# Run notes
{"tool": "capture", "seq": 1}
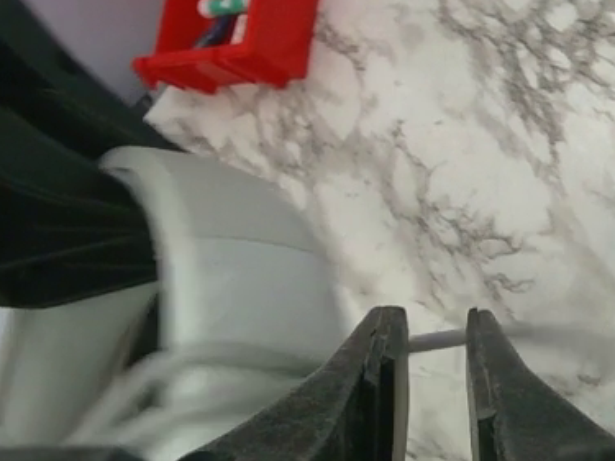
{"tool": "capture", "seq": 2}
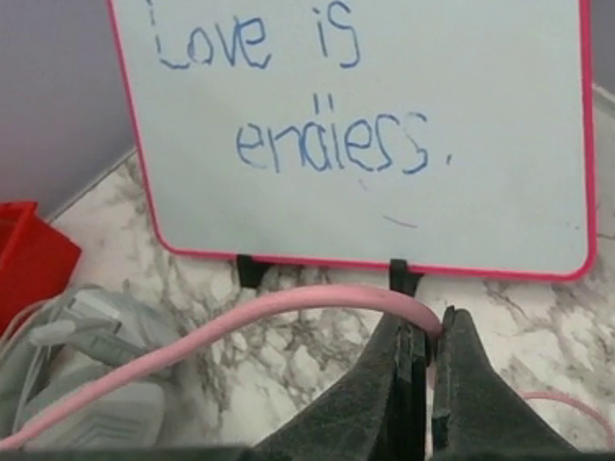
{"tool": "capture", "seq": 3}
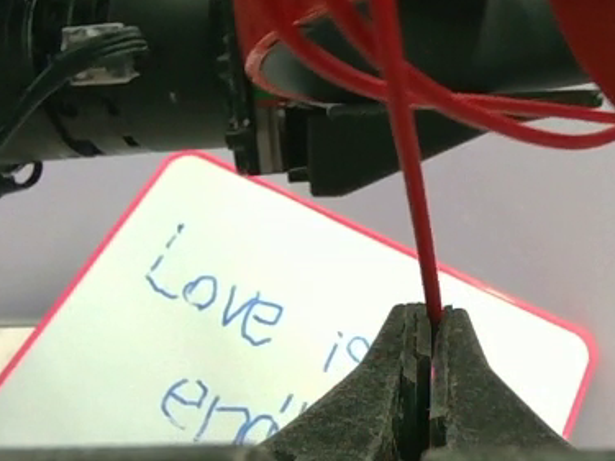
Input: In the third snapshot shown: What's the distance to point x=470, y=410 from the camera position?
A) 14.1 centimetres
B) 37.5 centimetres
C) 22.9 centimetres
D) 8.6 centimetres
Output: D
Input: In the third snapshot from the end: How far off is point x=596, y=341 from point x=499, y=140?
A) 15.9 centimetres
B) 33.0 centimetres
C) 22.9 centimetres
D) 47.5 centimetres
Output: A
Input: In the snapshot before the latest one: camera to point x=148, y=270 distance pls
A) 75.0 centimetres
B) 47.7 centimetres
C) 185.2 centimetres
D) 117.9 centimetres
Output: A
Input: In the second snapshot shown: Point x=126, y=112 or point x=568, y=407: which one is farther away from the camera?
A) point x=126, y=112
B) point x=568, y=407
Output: A
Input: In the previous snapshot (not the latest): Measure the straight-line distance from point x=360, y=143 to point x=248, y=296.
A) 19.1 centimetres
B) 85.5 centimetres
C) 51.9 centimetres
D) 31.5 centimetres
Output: A
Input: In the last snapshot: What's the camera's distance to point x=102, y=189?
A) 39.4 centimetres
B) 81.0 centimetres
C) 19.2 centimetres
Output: B
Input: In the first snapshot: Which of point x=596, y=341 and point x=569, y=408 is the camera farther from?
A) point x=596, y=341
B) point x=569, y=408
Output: A
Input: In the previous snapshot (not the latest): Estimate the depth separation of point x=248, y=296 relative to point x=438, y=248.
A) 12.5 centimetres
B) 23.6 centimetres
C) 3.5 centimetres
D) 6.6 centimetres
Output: A
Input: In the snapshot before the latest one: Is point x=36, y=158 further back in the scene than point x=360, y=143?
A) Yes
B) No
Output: A
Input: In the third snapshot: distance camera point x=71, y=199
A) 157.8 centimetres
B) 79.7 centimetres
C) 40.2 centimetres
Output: B
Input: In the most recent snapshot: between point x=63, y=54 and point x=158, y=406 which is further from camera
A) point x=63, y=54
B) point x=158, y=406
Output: B
